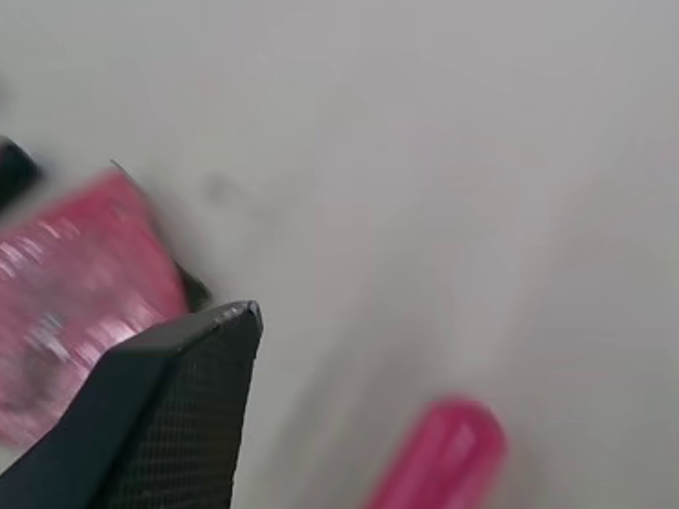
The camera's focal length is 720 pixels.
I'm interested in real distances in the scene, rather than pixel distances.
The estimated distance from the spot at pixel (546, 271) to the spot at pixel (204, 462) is 11.0 centimetres.
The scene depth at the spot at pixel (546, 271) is 16.8 centimetres.
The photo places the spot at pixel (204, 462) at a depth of 8.1 centimetres.
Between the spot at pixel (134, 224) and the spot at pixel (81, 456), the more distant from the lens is the spot at pixel (134, 224).
